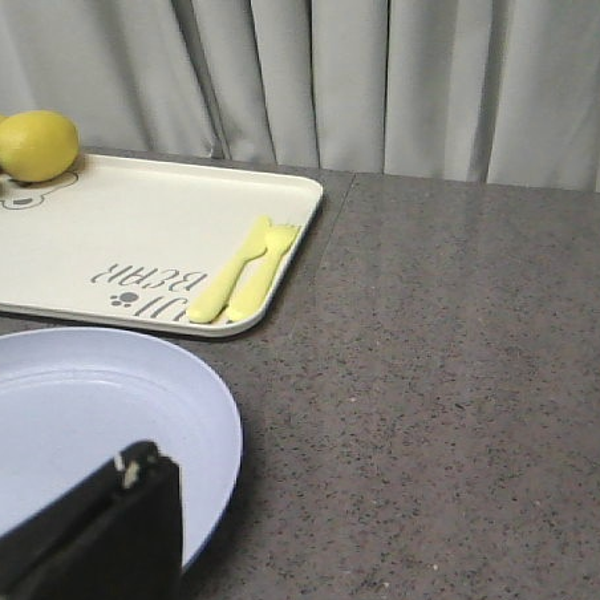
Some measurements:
- State the distance between the gripper fingertips and the plate at pixel (52, 401). In centimeters, please. No need to be exact.
- That's about 34 cm.
